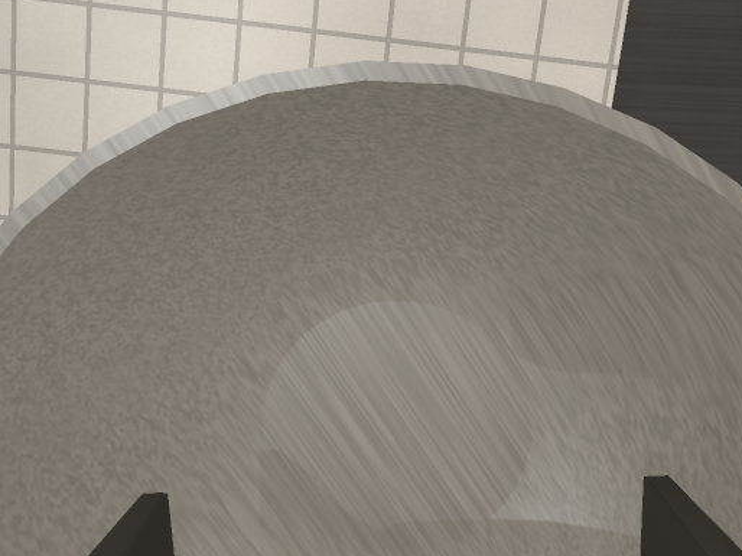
The lateral offset of the bowl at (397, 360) from the gripper fingertips is 0.2 centimetres to the left.
The distance separating the surface at (335, 379) from the fingertips is 4.6 centimetres.
In the wrist view, the vertical jog that puts the tool tip in line with the bowl is 2.4 centimetres up.
The gripper's remaining advance to be level with the bowl is 3.8 centimetres.
